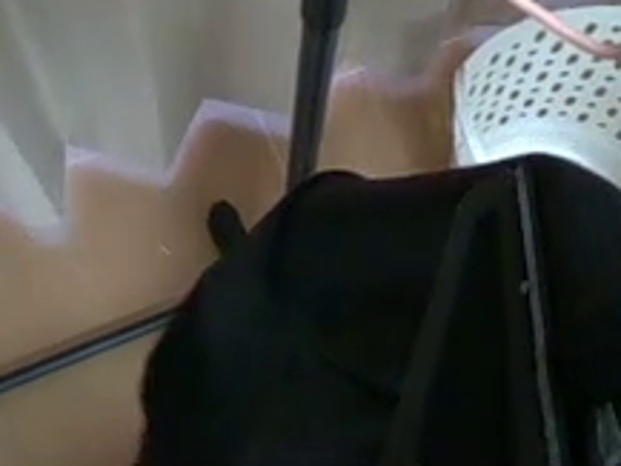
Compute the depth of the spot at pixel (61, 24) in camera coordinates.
97 centimetres.
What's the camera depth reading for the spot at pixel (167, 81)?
114 centimetres.
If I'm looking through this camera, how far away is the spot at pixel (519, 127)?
124 centimetres.
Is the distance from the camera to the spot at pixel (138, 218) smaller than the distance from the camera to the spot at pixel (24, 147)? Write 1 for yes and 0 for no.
0
